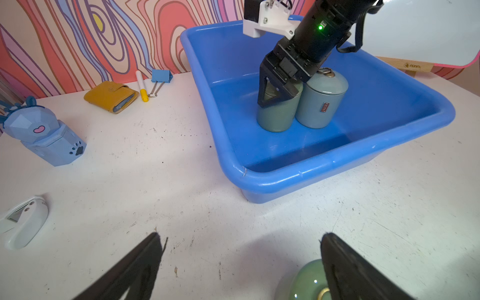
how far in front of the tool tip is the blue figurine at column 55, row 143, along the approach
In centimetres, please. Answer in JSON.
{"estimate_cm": 19.3}
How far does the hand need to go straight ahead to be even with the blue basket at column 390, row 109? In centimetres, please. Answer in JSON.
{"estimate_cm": 20.8}
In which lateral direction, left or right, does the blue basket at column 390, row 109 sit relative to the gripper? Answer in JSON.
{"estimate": "right"}
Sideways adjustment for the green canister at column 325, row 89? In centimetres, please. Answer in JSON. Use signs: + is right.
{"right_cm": 15.1}
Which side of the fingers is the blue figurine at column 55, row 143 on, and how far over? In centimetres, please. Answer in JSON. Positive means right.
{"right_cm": -31.2}
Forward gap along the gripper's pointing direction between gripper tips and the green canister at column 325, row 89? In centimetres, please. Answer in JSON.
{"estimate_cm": 24.7}
